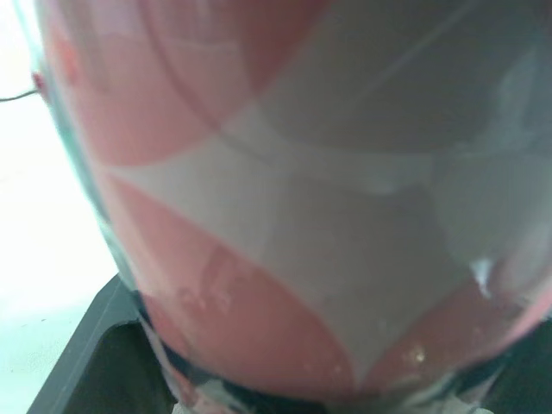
distance camera to the surface at (270, 107): 4.5 cm
the surface at (41, 329) distance to camera: 11.5 cm
the surface at (168, 115) distance from lens: 4.9 cm
the surface at (9, 268) depth value: 13.5 cm
Euclidean distance the surface at (114, 192) to the surface at (270, 107): 3.1 cm
3D dist the surface at (41, 329) to the surface at (255, 78): 12.1 cm
the surface at (146, 195) range from camera: 5.4 cm
